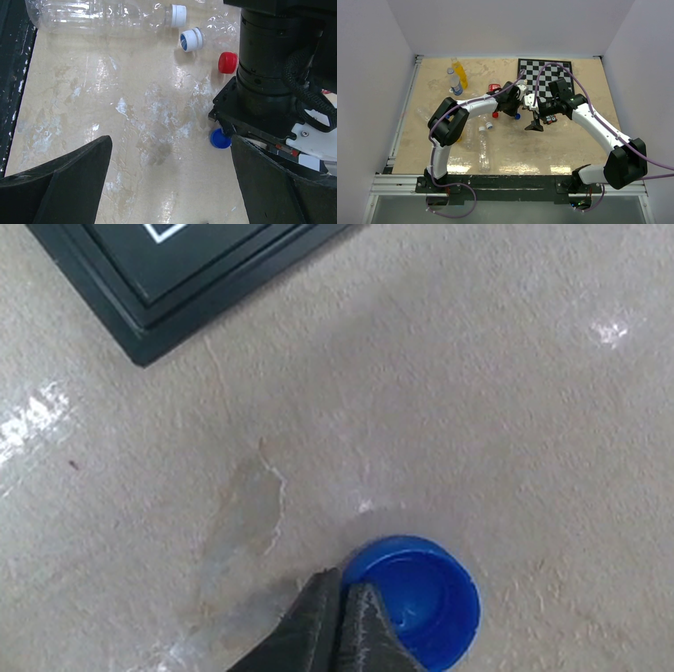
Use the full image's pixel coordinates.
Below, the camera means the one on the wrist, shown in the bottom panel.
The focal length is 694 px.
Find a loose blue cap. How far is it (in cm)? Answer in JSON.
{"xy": [414, 603], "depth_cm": 15.8}
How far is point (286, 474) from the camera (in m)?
0.15
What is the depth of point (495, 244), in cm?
14.7
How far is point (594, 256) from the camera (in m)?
0.15
